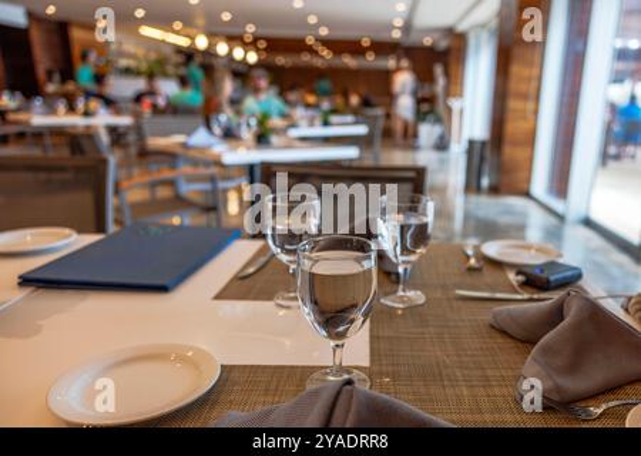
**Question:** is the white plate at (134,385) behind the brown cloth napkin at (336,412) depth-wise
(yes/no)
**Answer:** Yes.

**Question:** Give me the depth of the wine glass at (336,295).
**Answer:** 0.754 meters.

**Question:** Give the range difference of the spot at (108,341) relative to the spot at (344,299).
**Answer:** 0.155 meters.

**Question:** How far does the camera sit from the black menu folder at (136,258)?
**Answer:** 1.162 meters.

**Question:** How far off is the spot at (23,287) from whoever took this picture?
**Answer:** 1.080 meters.

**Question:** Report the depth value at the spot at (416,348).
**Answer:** 0.891 meters.

